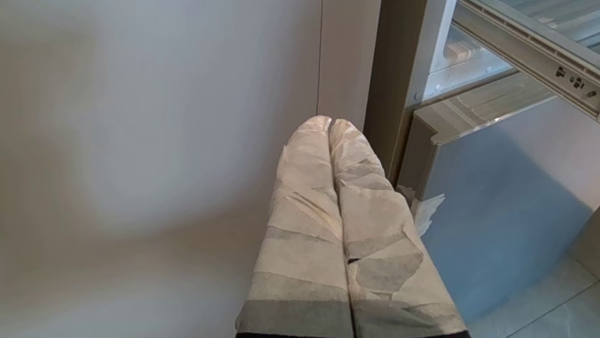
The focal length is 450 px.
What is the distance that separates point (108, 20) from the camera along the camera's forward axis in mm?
316

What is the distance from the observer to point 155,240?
50.5cm

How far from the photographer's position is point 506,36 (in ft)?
1.525

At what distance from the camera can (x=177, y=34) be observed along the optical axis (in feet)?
1.147

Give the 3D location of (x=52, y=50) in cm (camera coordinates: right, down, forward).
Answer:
(-17.8, -8.5, 31.2)

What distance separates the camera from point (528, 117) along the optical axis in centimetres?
55.2

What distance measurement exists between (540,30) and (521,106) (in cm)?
12.2

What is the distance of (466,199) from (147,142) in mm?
435

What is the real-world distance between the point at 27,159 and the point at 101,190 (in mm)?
75

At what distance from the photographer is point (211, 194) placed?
501 millimetres

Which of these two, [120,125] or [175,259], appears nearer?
[120,125]

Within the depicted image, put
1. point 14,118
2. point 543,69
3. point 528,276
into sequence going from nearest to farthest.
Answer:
point 14,118 → point 543,69 → point 528,276

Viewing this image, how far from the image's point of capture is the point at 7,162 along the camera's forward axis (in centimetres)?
35.3

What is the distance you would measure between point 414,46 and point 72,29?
327 mm

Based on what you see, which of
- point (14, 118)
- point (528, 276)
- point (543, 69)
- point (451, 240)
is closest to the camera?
point (14, 118)

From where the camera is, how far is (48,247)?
435 mm

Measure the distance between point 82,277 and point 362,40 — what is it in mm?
393

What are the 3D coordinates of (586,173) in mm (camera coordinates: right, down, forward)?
(512, 7, 819)

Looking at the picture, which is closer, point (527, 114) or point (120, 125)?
point (120, 125)

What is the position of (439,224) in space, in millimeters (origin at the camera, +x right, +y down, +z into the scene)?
(195, 78, 644)

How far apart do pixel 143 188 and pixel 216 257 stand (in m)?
0.178

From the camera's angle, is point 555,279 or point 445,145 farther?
point 555,279

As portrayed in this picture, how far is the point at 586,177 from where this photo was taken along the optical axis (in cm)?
82.7
